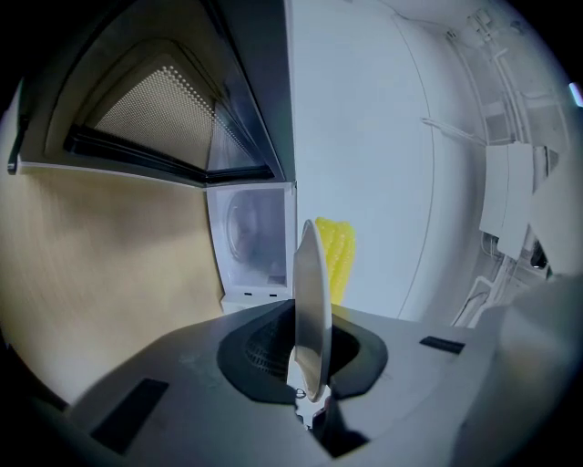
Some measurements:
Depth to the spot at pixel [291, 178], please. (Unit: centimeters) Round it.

approximately 25 cm

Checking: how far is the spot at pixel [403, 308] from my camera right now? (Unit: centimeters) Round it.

approximately 112 cm

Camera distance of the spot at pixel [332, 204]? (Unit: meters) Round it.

approximately 0.84 m

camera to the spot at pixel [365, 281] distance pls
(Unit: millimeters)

approximately 1006 mm

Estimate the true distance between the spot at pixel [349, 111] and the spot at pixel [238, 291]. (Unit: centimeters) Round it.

approximately 111 cm

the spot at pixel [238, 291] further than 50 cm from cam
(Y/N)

N

